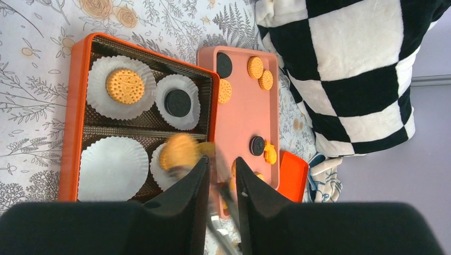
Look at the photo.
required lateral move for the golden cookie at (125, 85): left
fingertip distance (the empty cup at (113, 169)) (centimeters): 22
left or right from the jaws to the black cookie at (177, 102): left
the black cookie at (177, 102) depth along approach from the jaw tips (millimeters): 191
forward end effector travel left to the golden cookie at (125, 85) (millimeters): 162
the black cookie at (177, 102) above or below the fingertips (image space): above
